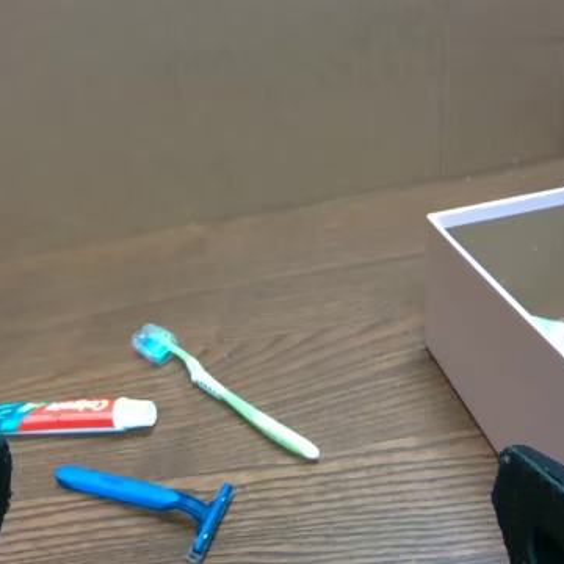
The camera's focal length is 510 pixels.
Which way is the green toothbrush located at x=157, y=345 from the fingertips, left or right, and how far, in centimeters? Round it. Number only. Positive means left. 7
Which way is the white-capped toothpaste tube located at x=72, y=415 from the fingertips, left or right, and how far, in centimeters? Round it. Number only. Positive means left. 12
Which way is the blue razor located at x=143, y=494 from the fingertips, left or right, and how far, in centimeters? Round it. Number only. Use signs: + is left. 6
